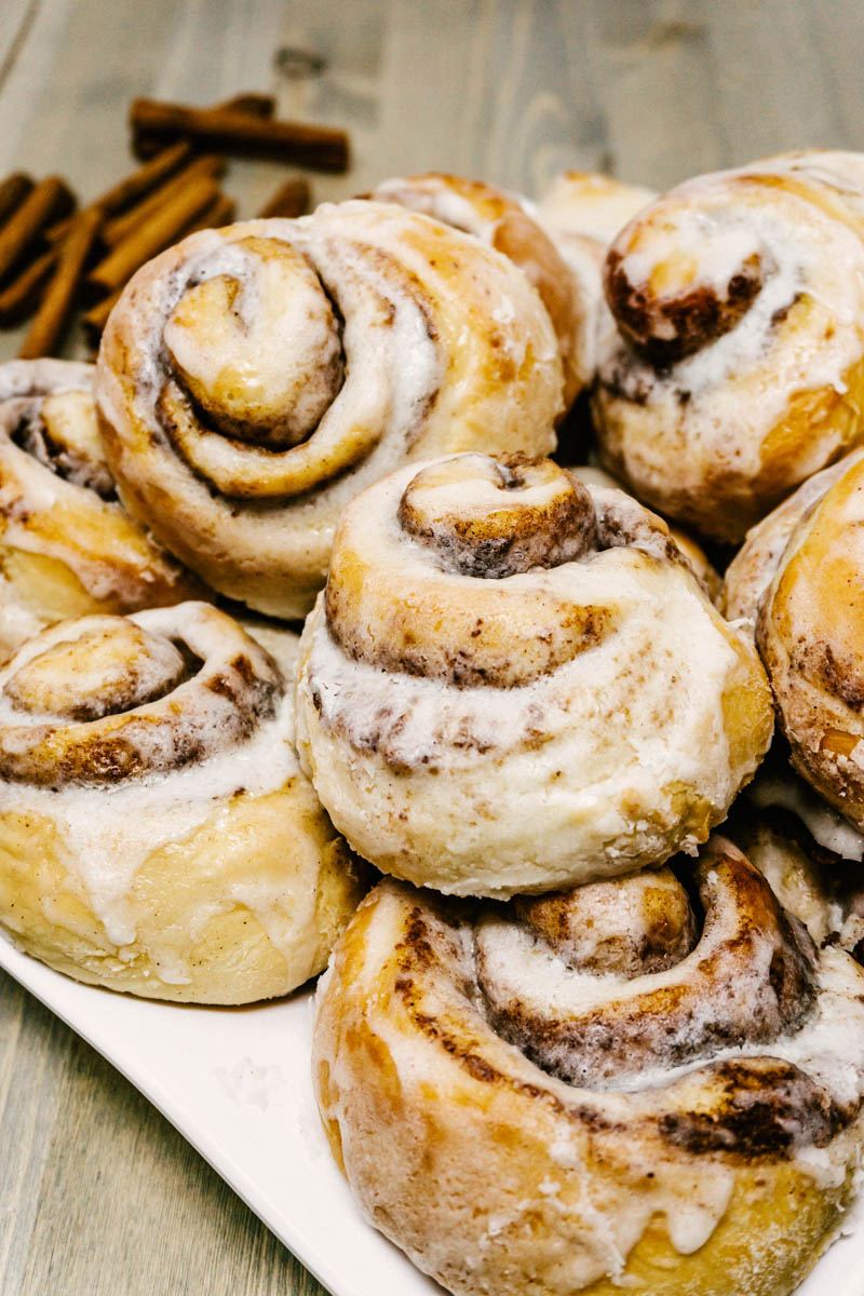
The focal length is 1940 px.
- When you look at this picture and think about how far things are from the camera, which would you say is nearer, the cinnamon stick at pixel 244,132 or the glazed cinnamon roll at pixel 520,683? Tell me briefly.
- The glazed cinnamon roll sits closer.
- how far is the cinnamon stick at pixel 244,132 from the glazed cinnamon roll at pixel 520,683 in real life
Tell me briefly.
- About 14.8 inches apart.
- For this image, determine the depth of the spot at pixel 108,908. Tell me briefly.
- 14.6 inches.
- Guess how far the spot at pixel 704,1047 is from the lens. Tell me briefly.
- Estimated at 13.3 inches.
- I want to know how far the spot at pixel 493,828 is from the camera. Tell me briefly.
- It's 13.5 inches away.
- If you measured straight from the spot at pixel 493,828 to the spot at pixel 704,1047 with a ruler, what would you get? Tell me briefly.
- About 2.1 inches, straight-line.
